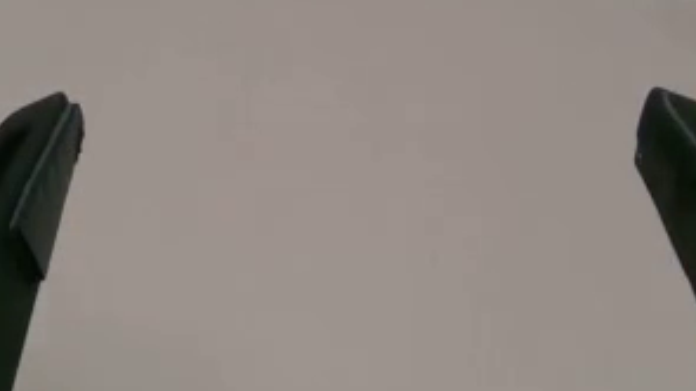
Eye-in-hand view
The depth at the point at (x=135, y=293) is 0.35 m.
The distance between the camera and the point at (x=470, y=267) comes out to 0.39 m.
Measured in 3D, the distance from the point at (x=197, y=168) to the point at (x=310, y=279) is 0.09 m.
The point at (x=239, y=154) appears at a camera distance of 0.41 m.
From where the picture was taken, the point at (x=307, y=175) is about 0.41 m away.
The distance from the camera to the point at (x=197, y=168) is 0.40 m.
The point at (x=197, y=166) sits 0.40 m from the camera.
